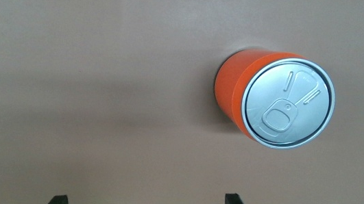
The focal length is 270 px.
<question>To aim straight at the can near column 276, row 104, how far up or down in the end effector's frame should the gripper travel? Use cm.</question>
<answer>up by 2.0 centimeters</answer>
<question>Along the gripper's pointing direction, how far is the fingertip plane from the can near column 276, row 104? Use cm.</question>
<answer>30.1 centimeters</answer>
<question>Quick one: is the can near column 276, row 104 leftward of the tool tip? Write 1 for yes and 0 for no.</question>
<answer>0</answer>
